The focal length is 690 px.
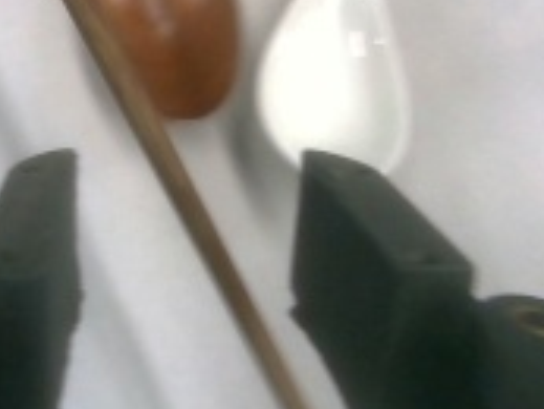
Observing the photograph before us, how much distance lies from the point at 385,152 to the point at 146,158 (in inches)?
2.50

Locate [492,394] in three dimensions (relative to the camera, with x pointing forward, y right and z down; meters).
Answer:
(0.069, 0.019, 0.017)

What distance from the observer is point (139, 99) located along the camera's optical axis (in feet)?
0.563

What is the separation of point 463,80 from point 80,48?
115mm

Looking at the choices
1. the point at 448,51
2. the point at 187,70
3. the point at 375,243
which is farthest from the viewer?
the point at 448,51

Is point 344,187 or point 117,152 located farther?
point 117,152

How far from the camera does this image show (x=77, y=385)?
178 mm

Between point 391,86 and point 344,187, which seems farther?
point 391,86

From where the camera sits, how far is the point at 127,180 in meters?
0.186

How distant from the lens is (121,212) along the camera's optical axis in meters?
0.185

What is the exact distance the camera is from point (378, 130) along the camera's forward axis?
0.626ft

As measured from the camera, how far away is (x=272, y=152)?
0.655 feet

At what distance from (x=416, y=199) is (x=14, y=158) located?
0.116 metres

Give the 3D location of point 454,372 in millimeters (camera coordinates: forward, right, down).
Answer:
(79, 19, 18)

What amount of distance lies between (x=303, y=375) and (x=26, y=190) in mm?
126

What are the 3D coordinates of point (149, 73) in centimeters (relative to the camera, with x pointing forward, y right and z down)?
(17.1, -3.1, -3.3)

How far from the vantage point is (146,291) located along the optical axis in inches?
7.30

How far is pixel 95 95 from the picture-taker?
185 mm

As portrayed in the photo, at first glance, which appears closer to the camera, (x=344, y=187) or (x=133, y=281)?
(x=344, y=187)

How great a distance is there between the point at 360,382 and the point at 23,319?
1.56 inches

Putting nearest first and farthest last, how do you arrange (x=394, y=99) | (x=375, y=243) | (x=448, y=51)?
(x=375, y=243) → (x=394, y=99) → (x=448, y=51)

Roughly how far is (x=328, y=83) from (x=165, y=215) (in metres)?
0.057

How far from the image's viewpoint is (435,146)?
21.5cm
